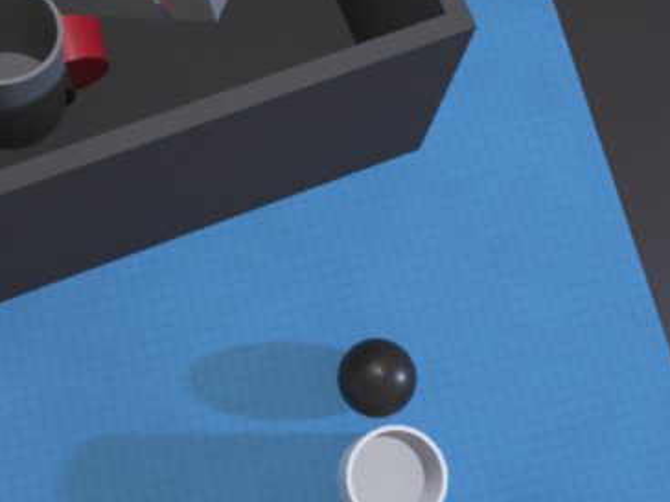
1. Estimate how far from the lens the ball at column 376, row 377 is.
Roughly 70.0 cm.
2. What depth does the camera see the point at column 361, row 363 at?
Roughly 70.5 cm.
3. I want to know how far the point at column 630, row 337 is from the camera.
Roughly 77.8 cm.
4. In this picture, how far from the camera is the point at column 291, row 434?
Roughly 74.2 cm.
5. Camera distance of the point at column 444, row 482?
Roughly 66.2 cm.
